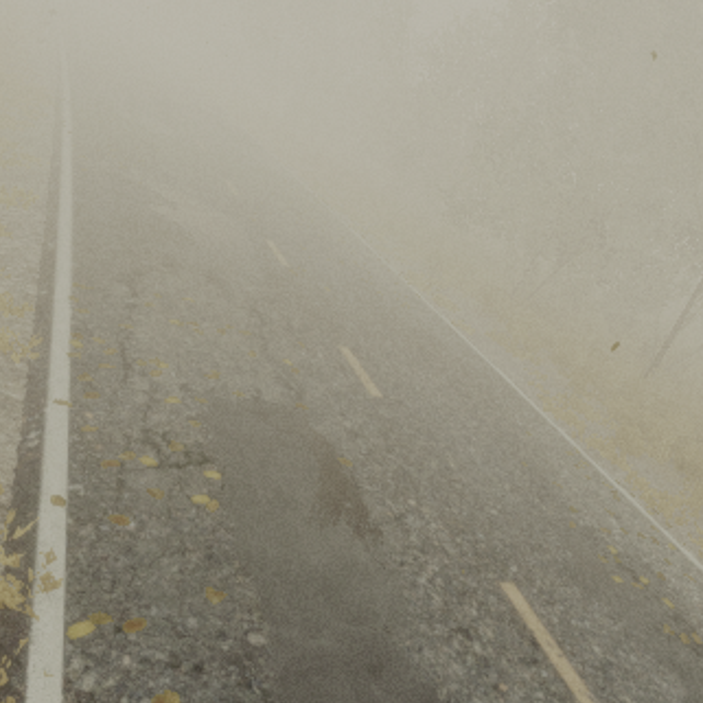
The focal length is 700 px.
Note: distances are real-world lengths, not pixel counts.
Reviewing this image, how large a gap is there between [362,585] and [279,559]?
0.68m

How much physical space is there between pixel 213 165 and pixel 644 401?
1323 centimetres

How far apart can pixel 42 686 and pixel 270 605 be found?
57.7 inches

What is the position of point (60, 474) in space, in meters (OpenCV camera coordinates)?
(-2.17, 0.93, 6.02)

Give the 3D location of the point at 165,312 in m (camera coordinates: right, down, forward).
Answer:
(-2.27, -0.53, 9.56)

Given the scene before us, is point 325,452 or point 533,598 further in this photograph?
point 325,452

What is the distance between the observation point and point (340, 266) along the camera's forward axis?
15298 mm

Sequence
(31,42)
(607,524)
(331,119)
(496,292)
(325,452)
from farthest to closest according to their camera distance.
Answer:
(331,119) → (31,42) → (496,292) → (607,524) → (325,452)

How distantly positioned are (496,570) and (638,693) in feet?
5.17

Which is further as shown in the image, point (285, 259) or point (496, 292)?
point (496, 292)

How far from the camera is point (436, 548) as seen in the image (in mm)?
6550

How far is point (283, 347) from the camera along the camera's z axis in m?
9.78

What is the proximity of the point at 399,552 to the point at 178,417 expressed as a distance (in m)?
2.56

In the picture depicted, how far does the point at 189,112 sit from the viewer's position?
95.1 feet

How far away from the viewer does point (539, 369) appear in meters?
14.9

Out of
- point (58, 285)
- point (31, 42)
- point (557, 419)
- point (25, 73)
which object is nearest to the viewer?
point (58, 285)

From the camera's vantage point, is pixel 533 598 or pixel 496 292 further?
pixel 496 292

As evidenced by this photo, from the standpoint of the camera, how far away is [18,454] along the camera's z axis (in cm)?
625

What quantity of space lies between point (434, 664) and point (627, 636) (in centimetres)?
225

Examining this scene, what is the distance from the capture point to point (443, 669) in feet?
16.9

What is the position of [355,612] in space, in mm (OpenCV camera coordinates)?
(81, 1945, 5453)

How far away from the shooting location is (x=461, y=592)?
6.06 meters

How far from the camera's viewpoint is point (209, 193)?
54.9ft
